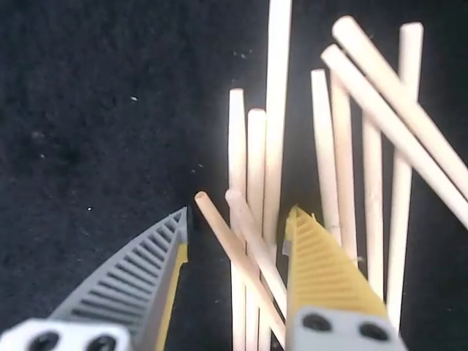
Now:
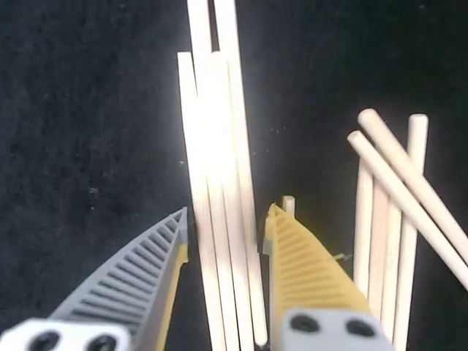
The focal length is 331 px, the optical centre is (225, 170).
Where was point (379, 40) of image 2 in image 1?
out of view
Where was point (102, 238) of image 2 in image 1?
[63, 187]
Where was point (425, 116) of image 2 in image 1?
[419, 25]
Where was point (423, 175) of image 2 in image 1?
[417, 101]
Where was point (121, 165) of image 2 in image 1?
[70, 104]
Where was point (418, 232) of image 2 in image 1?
[413, 169]
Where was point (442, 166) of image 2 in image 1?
[439, 89]
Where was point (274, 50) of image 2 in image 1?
out of view
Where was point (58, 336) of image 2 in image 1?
on the gripper
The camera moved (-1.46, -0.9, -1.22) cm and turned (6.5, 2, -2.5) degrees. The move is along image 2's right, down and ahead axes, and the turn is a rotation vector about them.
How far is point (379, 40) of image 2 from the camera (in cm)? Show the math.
In image 1: out of view, so can't triangulate
Depth: about 10.8 cm
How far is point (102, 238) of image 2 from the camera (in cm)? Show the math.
In image 1: (63, 187)
Lens distortion: small
Corrected for the turn = (63, 187) rotated by (-6.5, -2, 2.5) degrees = (45, 218)
Parallax in x = 45 - 102 = -57 px
Pixels from centre = 45 - 225 = -180 px
Depth = (focal length * move right - pixels from centre * move ahead) / parallax = (331 * (-1.46) - (-180) * (-1.22)) / (-57) = (-483.26 - 219.6) / (-57) = -702.86 / (-57) = 12.3 cm
